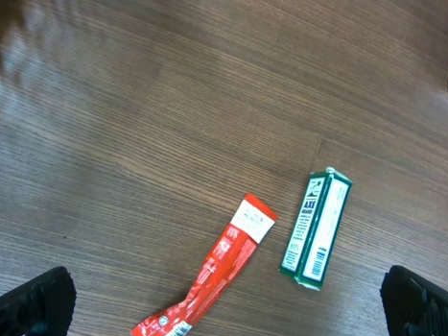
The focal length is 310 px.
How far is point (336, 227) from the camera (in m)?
0.261
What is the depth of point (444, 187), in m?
0.339
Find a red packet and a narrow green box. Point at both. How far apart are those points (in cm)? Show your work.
Red packet: pixel (164, 327), depth ≈ 23.8 cm
Narrow green box: pixel (319, 216), depth ≈ 26.0 cm
Gap across the image ≈ 15.0 cm
Depth gap = 26.0 − 23.8 = 2.2 cm
Total distance = √(gap across the image² + depth gap²) = √(15.0² + 2.2²) = 15.2 cm
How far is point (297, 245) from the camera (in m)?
0.267
